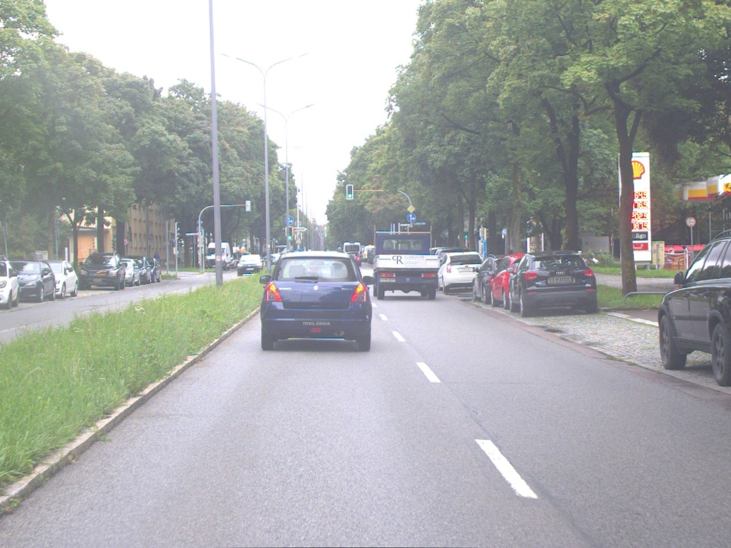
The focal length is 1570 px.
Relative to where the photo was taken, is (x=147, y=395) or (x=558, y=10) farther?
(x=558, y=10)

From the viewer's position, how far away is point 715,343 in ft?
61.1

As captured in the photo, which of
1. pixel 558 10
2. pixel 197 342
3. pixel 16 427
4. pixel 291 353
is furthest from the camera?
pixel 558 10

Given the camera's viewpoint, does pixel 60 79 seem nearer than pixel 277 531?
No

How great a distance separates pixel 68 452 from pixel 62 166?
62.0 m

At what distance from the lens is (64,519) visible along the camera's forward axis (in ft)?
28.7

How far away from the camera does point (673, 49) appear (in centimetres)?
3558

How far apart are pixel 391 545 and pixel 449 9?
3806 cm

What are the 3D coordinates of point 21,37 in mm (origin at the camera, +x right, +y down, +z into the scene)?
(-10244, -7003, 46393)

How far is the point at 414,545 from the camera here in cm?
816

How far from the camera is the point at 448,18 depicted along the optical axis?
45013mm

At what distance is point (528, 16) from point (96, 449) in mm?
27087

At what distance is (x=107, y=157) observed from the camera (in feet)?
238

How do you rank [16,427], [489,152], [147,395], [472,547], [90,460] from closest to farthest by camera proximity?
[472,547]
[16,427]
[90,460]
[147,395]
[489,152]

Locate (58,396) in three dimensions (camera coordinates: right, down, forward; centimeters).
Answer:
(-231, 91, 1174)

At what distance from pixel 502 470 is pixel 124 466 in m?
2.67

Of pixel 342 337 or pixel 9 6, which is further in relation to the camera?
pixel 9 6

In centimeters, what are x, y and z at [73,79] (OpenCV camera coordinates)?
(-932, -617, 4977)

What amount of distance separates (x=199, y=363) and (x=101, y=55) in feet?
110

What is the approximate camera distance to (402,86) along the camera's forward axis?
199 ft

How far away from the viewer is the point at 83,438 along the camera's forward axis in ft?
38.0

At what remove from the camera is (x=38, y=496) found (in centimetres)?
930

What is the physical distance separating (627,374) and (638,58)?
15822mm
